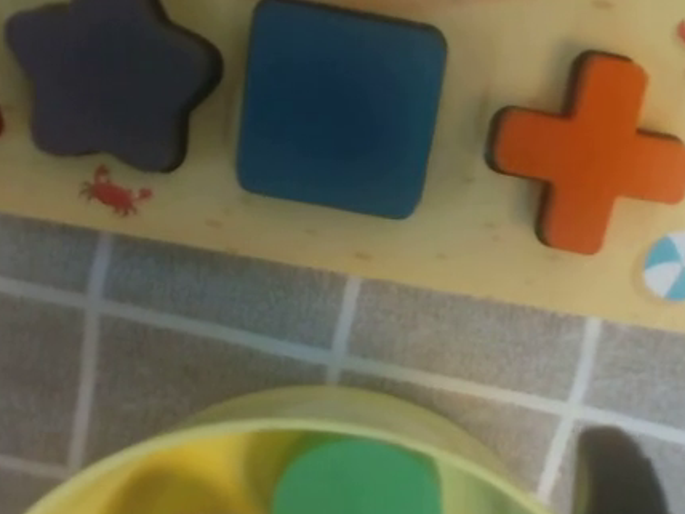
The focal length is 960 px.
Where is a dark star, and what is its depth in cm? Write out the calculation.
Pixel: (111, 63)
Edge pixels: (30, 126), (198, 36)
Span in pixels = sqrt((198 - 30)^2 + (126 - 36)^2) = 191 px
True span: about 3.3 cm
Distance from the camera = focal length * true span / span in pixels = 960 * 3.3 / 191 = 16.6 cm
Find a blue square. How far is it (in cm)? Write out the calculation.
Pixel: (340, 104)
Edge pixels: (319, 204), (354, 12)
Span in pixels = sqrt((354 - 319)^2 + (204 - 12)^2) = 195 px
True span: about 3.3 cm
Distance from the camera = focal length * true span / span in pixels = 960 * 3.3 / 195 = 16.2 cm
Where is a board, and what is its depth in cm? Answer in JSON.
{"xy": [389, 248], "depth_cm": 18.3}
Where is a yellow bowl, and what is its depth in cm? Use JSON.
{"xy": [452, 449], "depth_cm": 15.7}
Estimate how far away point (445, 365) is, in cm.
19.3
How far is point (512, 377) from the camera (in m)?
0.19
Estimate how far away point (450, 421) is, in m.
0.20
